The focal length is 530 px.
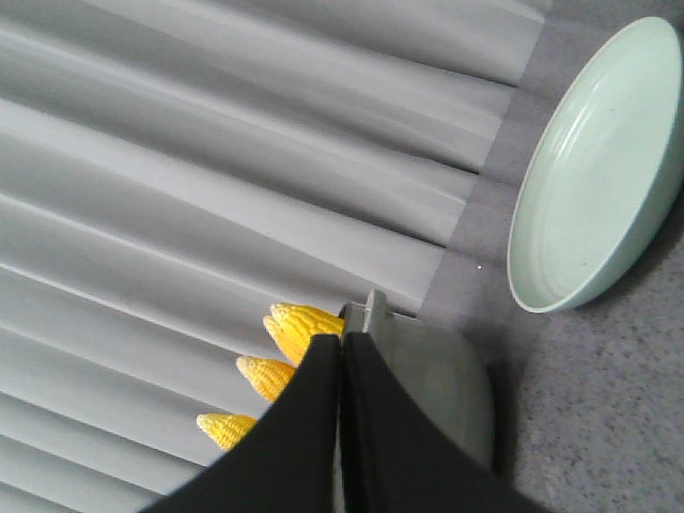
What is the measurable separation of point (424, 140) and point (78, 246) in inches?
23.41

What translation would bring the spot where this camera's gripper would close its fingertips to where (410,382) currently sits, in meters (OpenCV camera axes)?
(0.048, 0.069, 0.250)

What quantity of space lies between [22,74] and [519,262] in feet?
2.44

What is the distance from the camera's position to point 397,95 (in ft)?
2.53

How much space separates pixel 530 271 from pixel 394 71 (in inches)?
17.88

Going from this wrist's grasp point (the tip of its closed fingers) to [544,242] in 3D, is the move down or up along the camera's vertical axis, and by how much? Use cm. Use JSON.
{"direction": "up", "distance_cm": 2.9}

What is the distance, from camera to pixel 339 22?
0.72m

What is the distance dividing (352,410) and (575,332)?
0.983 ft

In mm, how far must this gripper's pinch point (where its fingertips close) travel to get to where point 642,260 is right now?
244

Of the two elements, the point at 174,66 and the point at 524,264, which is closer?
the point at 524,264

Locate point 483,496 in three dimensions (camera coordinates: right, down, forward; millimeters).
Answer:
(16, 29, 62)

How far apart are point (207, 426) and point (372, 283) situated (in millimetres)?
389

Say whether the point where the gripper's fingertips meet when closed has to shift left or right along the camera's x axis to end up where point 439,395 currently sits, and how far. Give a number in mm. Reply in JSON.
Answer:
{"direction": "right", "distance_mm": 68}

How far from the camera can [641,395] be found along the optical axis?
26.1 cm

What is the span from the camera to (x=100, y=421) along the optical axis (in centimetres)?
91.6

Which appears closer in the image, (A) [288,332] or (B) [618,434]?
(B) [618,434]

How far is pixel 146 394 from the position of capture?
91.3 centimetres

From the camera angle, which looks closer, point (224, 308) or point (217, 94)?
point (217, 94)

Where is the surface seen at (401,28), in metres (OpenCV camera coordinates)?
(0.080, -0.285, 0.716)

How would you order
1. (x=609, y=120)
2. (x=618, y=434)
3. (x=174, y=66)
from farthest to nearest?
(x=174, y=66)
(x=609, y=120)
(x=618, y=434)

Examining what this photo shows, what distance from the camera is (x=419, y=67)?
2.432 feet

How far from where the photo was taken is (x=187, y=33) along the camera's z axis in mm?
742

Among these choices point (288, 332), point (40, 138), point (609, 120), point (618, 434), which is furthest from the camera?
point (40, 138)

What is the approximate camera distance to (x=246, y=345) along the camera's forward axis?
965 millimetres

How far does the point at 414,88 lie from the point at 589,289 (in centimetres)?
52.2

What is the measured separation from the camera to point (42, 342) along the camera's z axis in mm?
899

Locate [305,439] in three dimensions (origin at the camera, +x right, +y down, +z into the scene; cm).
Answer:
(-0.5, 2.8, 7.5)
